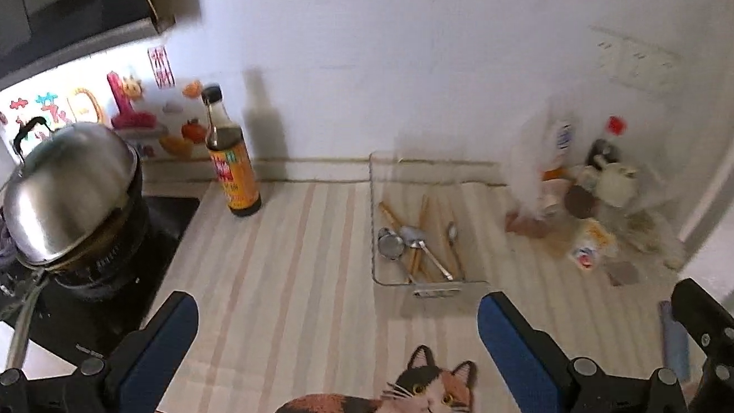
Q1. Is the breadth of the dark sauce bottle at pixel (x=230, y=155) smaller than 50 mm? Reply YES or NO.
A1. NO

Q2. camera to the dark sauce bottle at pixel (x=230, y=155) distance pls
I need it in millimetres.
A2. 522

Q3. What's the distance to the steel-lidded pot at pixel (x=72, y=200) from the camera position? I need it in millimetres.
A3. 390

